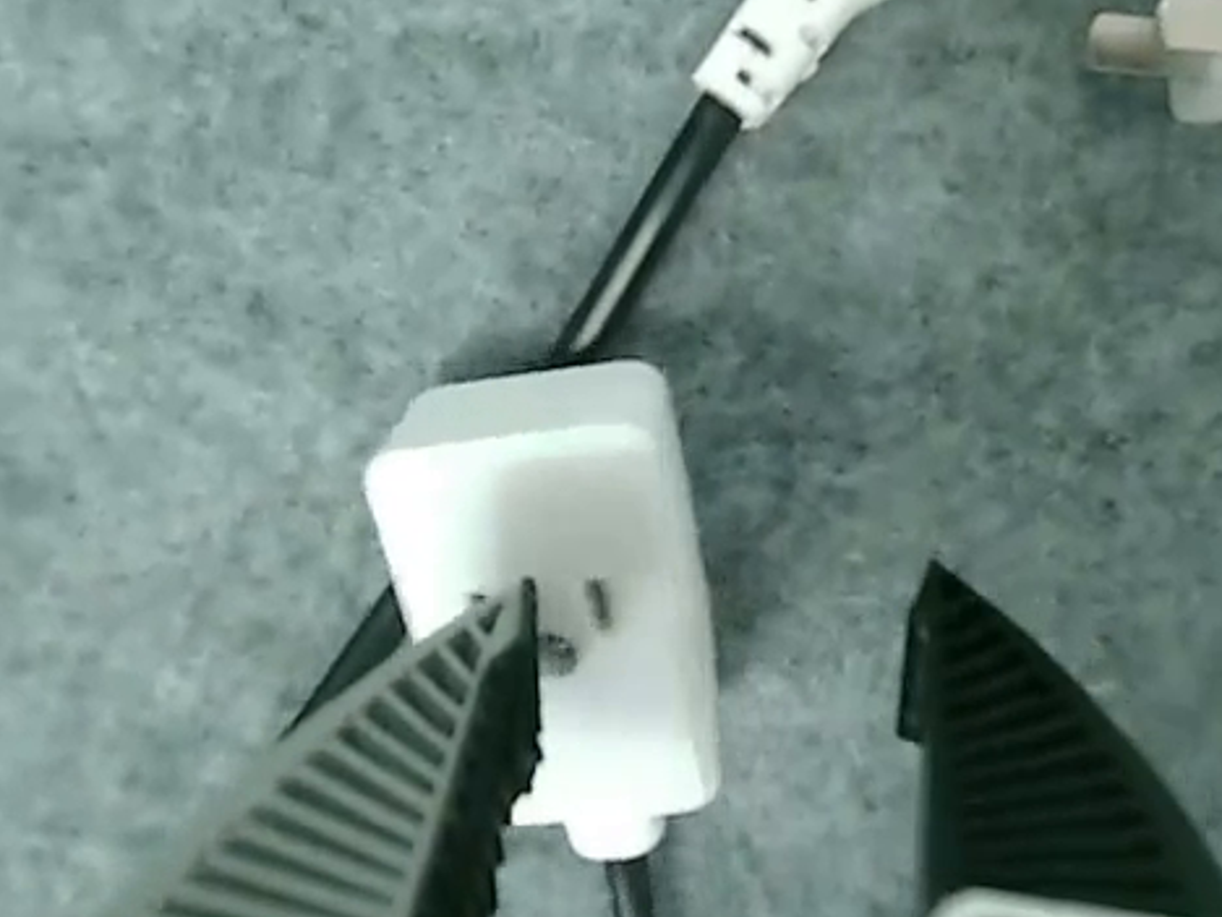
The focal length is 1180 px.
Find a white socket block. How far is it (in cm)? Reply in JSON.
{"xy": [539, 474], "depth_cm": 11.5}
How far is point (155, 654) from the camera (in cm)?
14.1
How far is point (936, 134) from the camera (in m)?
0.139
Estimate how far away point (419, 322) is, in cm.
13.6
